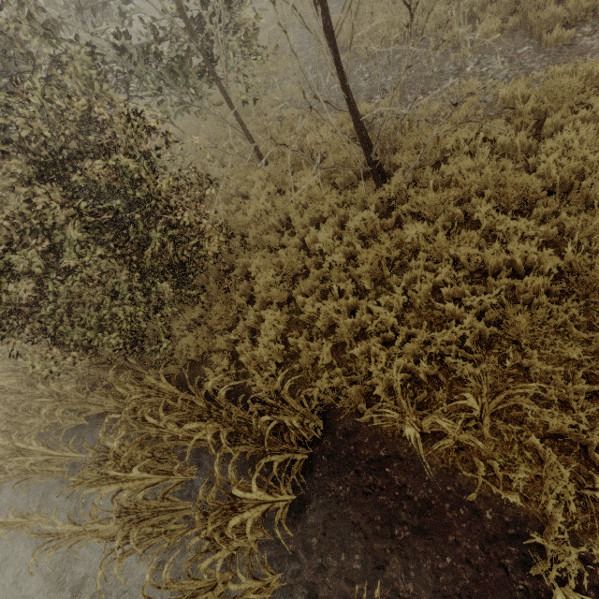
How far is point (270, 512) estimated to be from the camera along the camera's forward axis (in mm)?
4270

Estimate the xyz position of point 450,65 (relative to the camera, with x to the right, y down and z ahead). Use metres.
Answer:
(3.79, -5.85, 7.51)

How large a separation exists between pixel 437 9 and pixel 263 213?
7.65 meters

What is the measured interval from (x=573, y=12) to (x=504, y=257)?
249 inches

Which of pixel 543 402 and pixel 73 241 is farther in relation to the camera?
pixel 73 241

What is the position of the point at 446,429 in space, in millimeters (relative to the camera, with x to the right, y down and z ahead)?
(1507, 1325, 3062)

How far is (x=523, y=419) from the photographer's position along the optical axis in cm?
354

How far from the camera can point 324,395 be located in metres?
4.45

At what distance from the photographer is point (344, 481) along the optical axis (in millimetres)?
4039

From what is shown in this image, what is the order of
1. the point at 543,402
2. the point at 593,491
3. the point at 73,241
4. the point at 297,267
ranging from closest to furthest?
the point at 593,491
the point at 543,402
the point at 73,241
the point at 297,267

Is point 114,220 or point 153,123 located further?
point 114,220

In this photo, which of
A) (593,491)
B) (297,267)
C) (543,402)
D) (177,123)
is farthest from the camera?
(177,123)

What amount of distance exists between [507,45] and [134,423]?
1076cm

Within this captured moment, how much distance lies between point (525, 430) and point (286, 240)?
515 cm

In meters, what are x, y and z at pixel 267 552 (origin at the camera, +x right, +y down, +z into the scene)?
(-0.44, 3.42, 4.05)

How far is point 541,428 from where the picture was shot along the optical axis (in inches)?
135

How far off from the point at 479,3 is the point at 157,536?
13.5m

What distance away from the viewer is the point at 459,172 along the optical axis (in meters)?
5.53

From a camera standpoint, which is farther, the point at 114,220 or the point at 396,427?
the point at 114,220

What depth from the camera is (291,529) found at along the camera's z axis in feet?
13.3

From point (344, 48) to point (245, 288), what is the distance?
1011 cm

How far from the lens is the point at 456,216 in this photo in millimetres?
4949

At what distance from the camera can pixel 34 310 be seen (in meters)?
4.68
